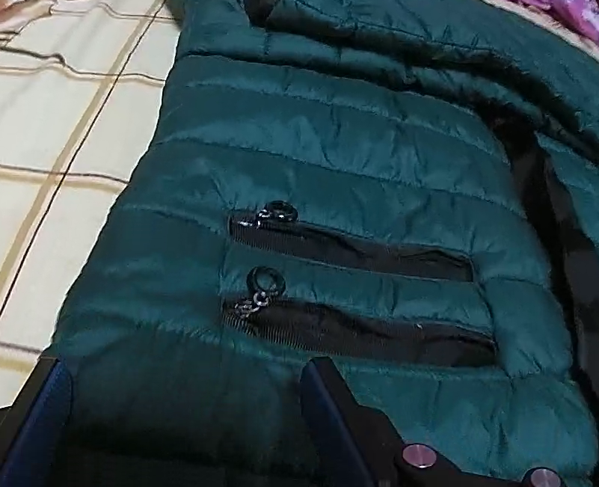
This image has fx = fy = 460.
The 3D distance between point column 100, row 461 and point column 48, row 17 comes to 0.347 m.
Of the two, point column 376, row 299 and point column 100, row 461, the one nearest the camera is point column 100, row 461.
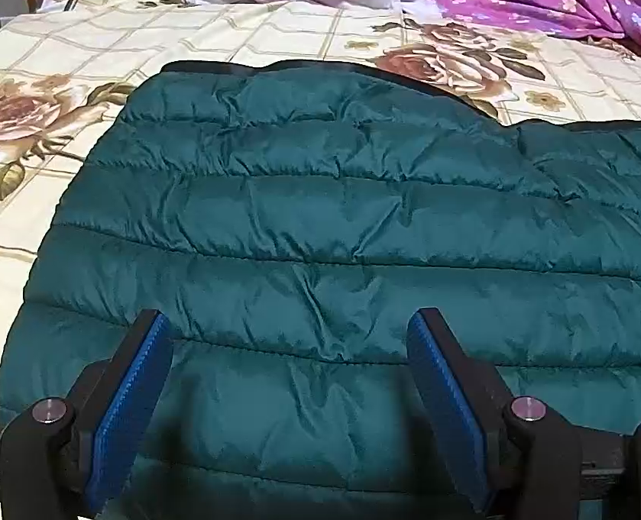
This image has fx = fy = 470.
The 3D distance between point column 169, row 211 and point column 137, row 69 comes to 0.392 m.
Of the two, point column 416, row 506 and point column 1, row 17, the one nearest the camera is point column 416, row 506.
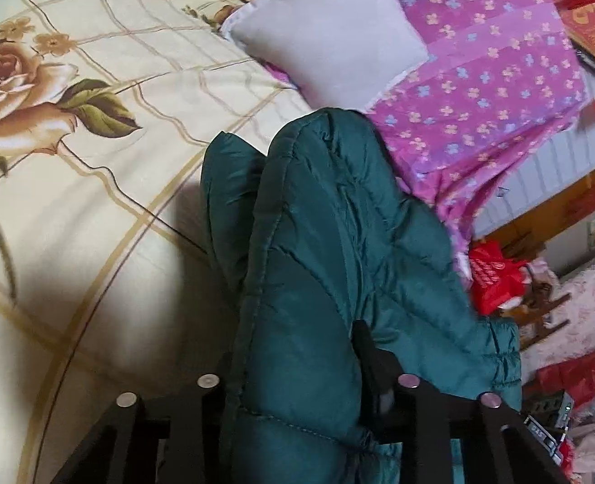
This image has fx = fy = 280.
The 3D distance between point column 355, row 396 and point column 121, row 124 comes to 0.229 m.
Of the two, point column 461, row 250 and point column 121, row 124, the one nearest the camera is point column 121, row 124.
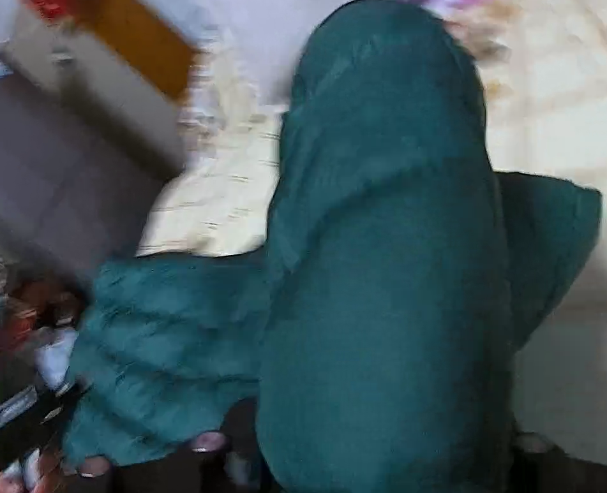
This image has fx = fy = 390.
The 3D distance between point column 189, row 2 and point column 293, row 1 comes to 0.662 m.
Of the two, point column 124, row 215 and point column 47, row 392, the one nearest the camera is point column 47, row 392.
